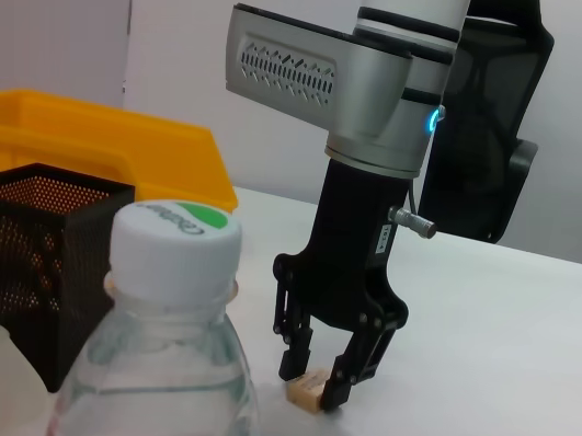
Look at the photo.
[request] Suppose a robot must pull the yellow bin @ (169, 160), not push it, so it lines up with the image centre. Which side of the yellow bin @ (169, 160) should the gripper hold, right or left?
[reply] right
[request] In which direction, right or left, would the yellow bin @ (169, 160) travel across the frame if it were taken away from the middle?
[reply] left
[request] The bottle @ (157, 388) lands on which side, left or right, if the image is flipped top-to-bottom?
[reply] left
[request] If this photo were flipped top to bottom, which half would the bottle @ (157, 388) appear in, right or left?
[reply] left
